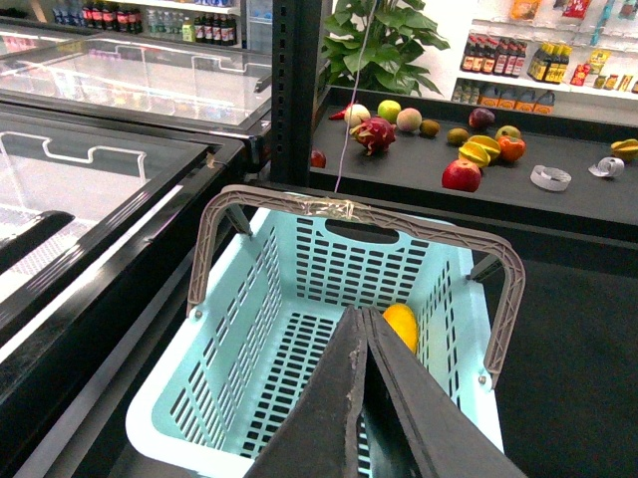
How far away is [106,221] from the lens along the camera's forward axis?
58.2 centimetres

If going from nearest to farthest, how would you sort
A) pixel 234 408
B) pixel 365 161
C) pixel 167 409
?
pixel 167 409 → pixel 234 408 → pixel 365 161

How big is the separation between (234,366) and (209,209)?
0.221 metres

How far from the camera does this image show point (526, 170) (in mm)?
1236

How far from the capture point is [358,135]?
3.896 ft

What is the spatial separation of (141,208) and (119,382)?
0.272m

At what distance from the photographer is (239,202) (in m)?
0.361

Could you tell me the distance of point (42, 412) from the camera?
1.283 ft

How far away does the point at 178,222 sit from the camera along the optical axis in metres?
0.606

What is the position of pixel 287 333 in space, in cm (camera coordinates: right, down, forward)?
(-4.9, 14.0, 62.6)

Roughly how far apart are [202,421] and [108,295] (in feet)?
0.610

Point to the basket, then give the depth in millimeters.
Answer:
[289, 329], 635 millimeters

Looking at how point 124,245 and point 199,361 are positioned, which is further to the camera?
point 124,245

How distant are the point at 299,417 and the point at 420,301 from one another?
56.5 centimetres

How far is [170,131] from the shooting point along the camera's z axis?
0.866 m

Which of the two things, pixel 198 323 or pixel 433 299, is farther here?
pixel 433 299

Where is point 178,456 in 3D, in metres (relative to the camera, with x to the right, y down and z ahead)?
(-0.102, 0.155, 0.288)

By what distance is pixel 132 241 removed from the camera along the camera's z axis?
0.545m

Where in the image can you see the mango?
(402, 325)
